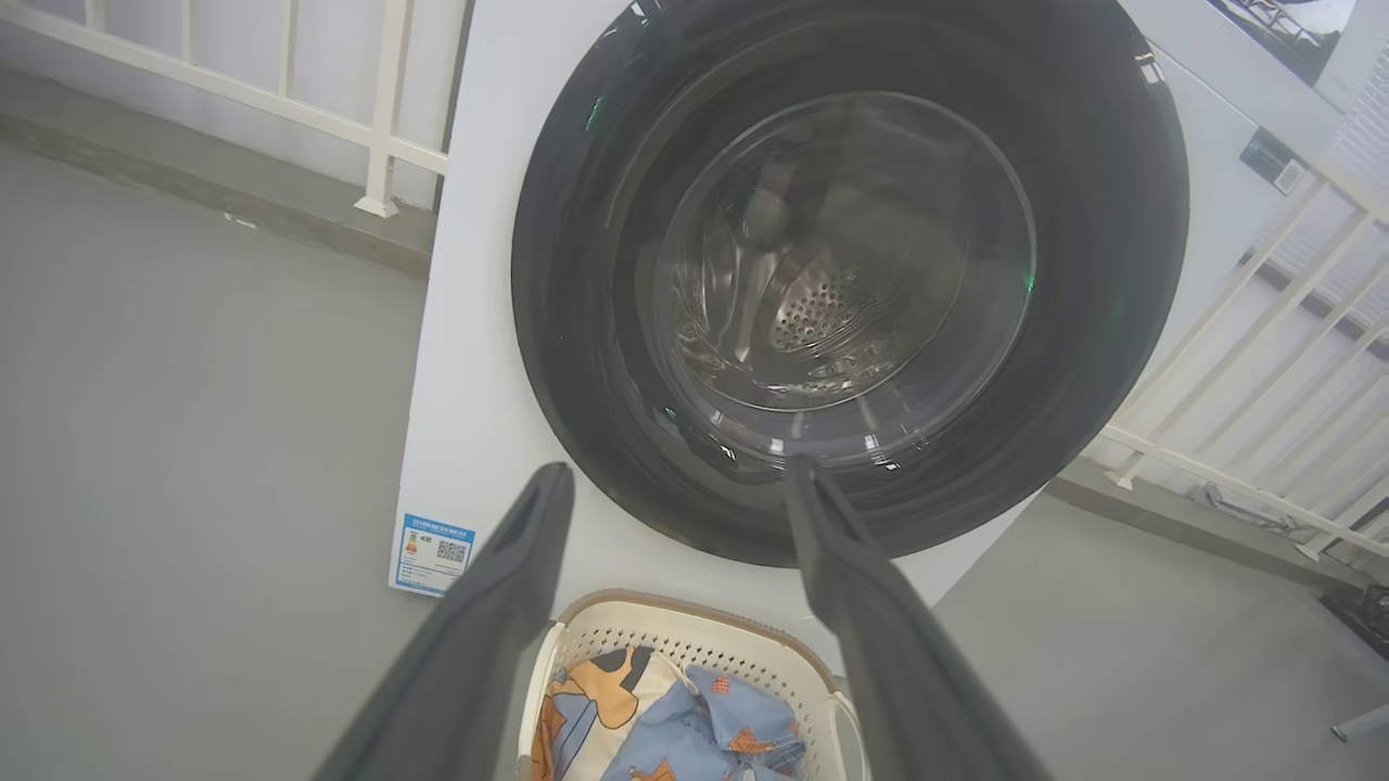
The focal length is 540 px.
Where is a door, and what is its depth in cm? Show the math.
Location: (1107, 218)
Edges: (510, 283), (1176, 283)
Span in pixels = 1176 - 510 = 666 px
Actual span ~ 45.0 cm
Distance = focal length * actual span / span in pixels = 540 * 45.0 / 666 = 36.5 cm
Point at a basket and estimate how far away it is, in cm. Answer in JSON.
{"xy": [695, 640], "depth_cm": 53.1}
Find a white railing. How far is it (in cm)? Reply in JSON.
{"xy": [380, 109], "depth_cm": 94.5}
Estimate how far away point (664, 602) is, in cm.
51.8
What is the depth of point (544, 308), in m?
0.360
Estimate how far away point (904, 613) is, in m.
0.069
